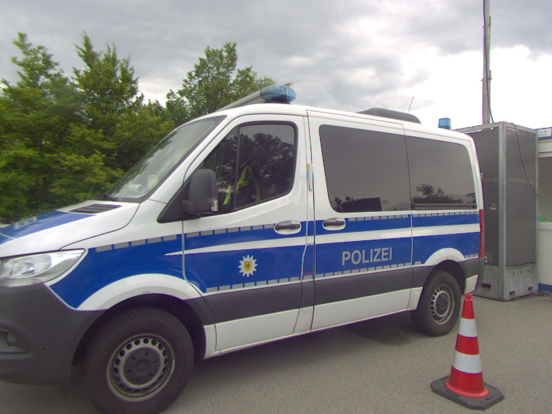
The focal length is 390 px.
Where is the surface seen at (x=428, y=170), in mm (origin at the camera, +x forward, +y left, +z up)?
(4641, -1840, 424)

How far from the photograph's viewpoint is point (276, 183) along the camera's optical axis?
3.48m

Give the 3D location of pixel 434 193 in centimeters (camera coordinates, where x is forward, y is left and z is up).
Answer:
(437, -180, 15)

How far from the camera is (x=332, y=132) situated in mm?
3542

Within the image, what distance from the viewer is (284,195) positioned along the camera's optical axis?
325cm

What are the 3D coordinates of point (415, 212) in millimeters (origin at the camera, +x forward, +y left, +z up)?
(4150, -1499, -60)

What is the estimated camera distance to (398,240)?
3.94 meters

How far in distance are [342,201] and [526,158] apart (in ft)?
15.3

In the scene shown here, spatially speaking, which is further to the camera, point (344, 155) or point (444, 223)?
point (444, 223)

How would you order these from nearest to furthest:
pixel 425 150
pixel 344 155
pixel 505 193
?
pixel 344 155, pixel 425 150, pixel 505 193

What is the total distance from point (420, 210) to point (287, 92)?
186 centimetres

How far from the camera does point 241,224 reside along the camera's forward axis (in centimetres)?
303

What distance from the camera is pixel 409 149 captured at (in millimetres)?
4806

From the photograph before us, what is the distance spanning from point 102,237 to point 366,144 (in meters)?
2.40

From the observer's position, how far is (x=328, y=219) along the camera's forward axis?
3454 millimetres

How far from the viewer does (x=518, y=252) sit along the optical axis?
6280mm

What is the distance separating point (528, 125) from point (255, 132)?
4772 mm

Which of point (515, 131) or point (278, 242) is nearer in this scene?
point (278, 242)

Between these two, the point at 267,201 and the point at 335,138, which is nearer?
the point at 267,201

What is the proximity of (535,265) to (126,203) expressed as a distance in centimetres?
697

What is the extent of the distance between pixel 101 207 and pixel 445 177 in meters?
3.52

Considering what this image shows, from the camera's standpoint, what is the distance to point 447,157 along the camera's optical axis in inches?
179

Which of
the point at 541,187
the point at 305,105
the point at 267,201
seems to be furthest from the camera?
the point at 541,187
